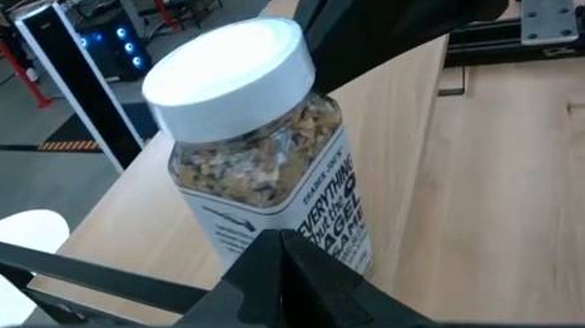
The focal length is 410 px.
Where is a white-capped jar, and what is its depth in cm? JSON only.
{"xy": [259, 159], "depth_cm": 10.9}
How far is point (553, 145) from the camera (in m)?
0.366
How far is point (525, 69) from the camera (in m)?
0.456
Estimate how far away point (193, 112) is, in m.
0.096
